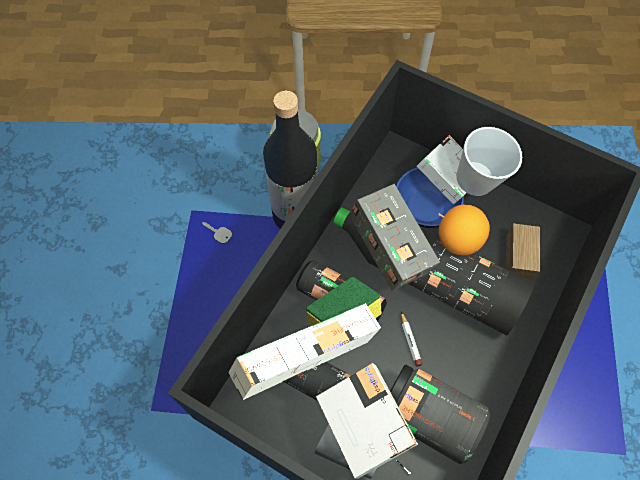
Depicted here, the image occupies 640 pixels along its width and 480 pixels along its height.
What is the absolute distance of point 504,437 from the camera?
84.8 centimetres

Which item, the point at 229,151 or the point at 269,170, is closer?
the point at 269,170

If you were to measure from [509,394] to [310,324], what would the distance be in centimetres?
31.3

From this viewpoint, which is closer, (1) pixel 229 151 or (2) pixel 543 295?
(2) pixel 543 295

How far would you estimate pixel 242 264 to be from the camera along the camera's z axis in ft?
3.372

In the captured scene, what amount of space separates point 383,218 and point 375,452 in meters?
0.311

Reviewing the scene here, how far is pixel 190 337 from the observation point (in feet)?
3.200

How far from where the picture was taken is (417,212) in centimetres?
106.0

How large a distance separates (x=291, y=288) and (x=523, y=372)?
37.3 cm

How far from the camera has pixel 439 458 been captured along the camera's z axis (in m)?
0.895

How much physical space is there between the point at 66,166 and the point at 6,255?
18.3 cm

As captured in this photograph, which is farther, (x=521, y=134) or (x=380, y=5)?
(x=380, y=5)

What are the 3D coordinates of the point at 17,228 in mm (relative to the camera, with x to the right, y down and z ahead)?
(-503, -19, 1058)

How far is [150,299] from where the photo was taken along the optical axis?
1.003 meters

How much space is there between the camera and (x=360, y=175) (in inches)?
43.15

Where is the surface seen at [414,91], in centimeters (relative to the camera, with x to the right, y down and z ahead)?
(15.1, -23.7, 101.4)

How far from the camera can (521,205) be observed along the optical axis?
1069 millimetres

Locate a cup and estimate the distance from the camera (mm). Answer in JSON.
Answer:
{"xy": [489, 158], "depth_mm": 1001}
